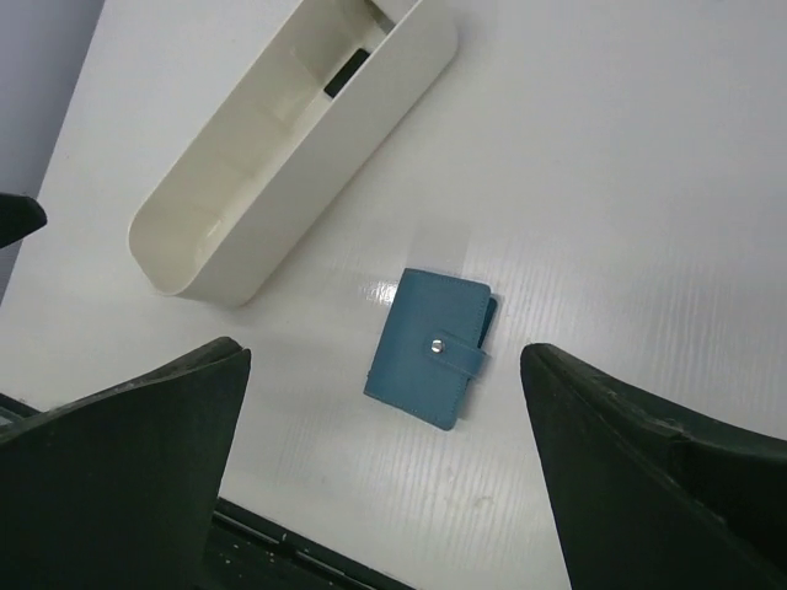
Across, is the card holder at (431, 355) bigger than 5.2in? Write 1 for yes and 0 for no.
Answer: 0
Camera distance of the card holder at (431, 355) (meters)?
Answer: roughly 0.349m
